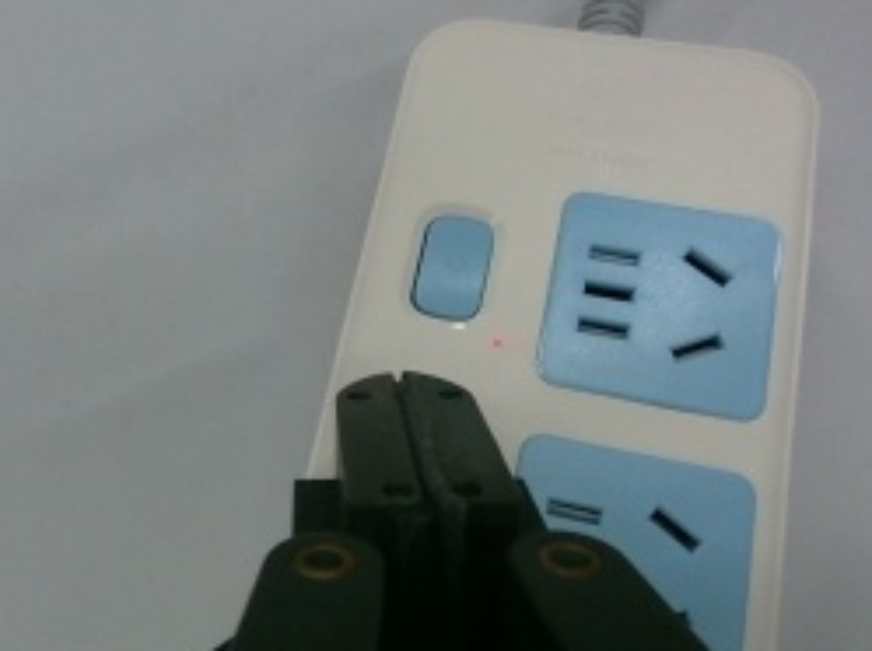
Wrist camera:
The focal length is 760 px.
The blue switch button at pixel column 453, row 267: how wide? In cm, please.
Roughly 1.1 cm.
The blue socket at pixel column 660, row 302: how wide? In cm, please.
Roughly 3.4 cm.
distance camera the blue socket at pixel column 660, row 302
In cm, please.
Roughly 11.9 cm.
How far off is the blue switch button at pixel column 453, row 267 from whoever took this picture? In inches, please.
Roughly 4.9 in.
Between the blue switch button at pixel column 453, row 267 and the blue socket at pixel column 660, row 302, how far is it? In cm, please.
Roughly 3.3 cm.
